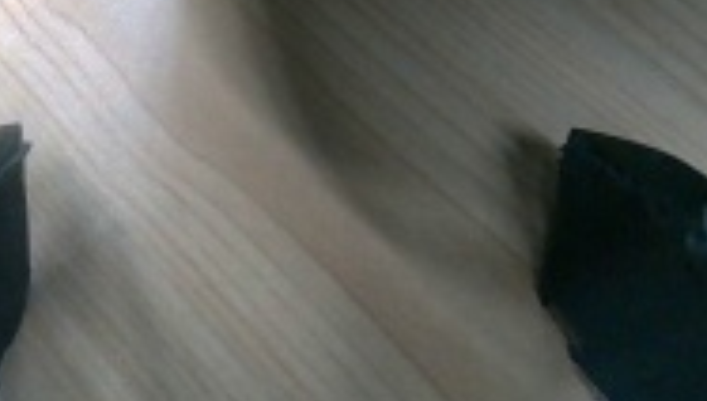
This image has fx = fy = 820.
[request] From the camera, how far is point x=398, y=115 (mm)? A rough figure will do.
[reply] 124
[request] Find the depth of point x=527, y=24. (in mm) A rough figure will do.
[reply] 134
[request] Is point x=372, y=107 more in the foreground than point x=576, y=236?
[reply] No
